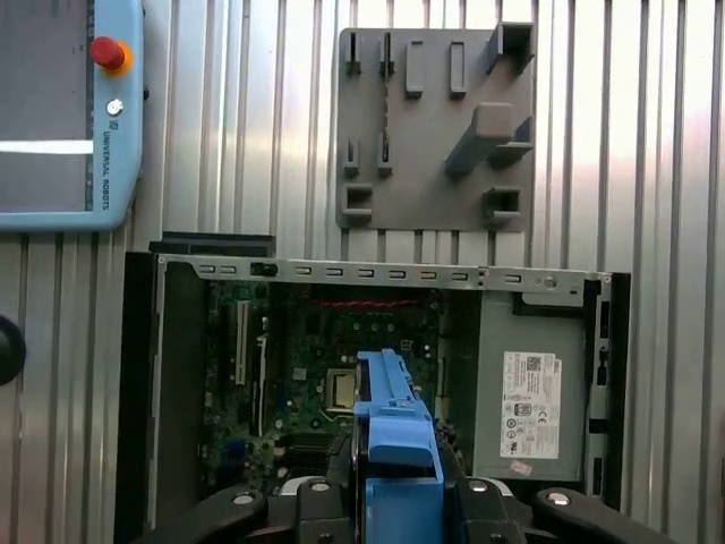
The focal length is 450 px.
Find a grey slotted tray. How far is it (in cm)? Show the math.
Location: (431, 170)
Opposite edges: (434, 229), (438, 29)
Span in the image = √((438 − 434)² + (229 − 29)²) = 200 px
Actual span ≈ 21.5 cm
Depth = focal length × actual span / span in the image = 450 × 21.5 / 200 = 48.4 cm
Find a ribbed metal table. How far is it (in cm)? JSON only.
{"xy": [284, 136], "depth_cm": 48.8}
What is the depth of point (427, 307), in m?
0.469
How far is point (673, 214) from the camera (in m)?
0.481
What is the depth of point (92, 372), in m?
0.490
